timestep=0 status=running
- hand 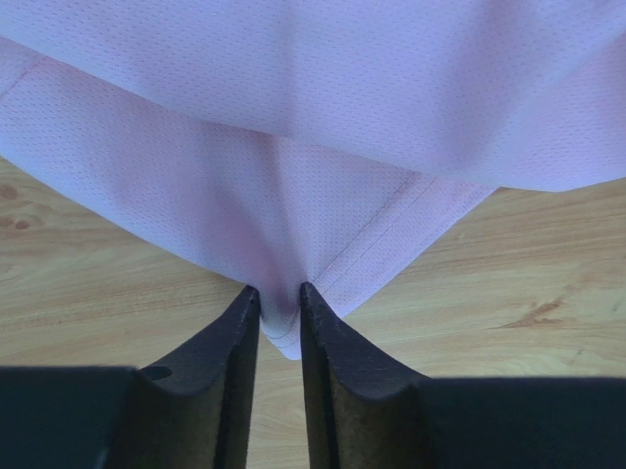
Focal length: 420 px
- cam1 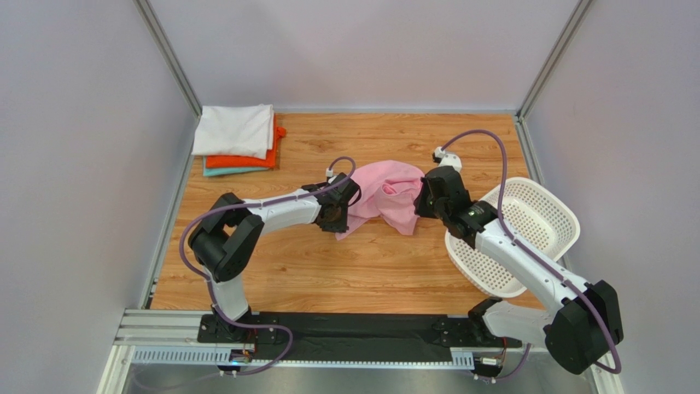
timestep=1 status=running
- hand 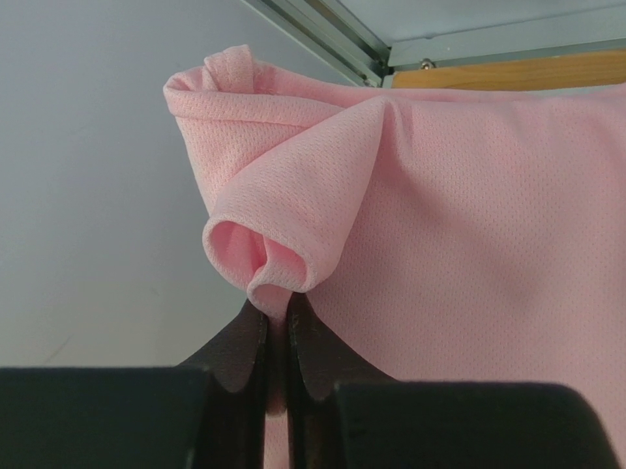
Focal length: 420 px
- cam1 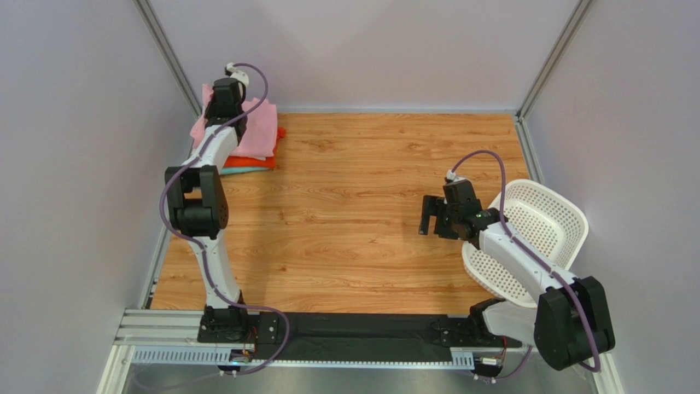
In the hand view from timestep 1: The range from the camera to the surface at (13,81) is 20.3 centimetres.
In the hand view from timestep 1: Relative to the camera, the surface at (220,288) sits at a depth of 31.9 centimetres.
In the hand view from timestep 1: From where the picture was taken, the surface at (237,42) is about 28.8 centimetres away.
